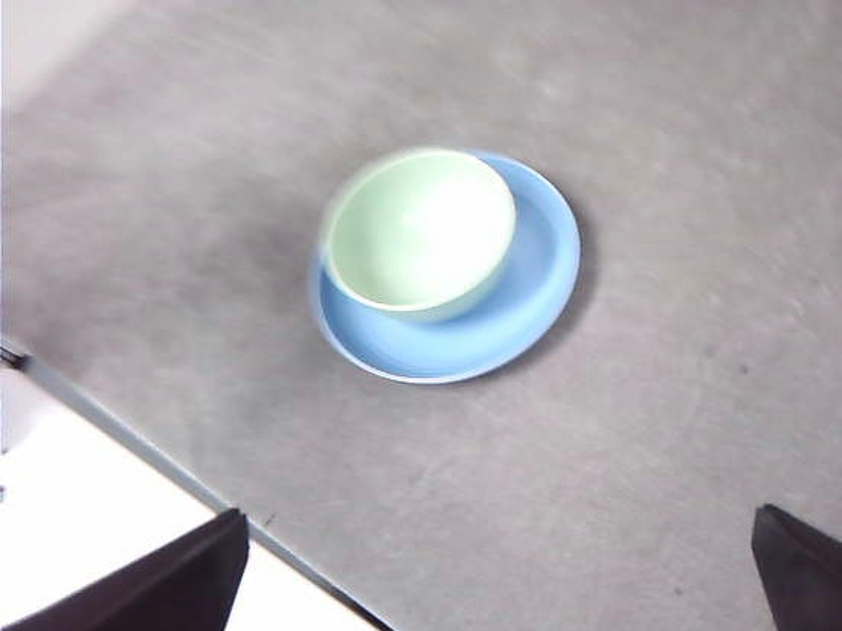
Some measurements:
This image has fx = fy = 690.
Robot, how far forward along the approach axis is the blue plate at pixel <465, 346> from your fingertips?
Approx. 35.3 cm.
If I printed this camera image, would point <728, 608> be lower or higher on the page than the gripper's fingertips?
Point <728, 608> is lower in the camera image.
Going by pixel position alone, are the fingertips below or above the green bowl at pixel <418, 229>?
The fingertips appear below the green bowl at pixel <418, 229> in the photo.
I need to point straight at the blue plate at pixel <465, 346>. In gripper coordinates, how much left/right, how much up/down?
To center the blue plate at pixel <465, 346> on the tool axis, the gripper moves 2.4 cm left and 9.2 cm down.
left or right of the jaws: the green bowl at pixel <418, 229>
I'm going with left.
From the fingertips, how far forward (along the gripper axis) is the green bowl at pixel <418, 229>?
Estimated 41.9 cm.
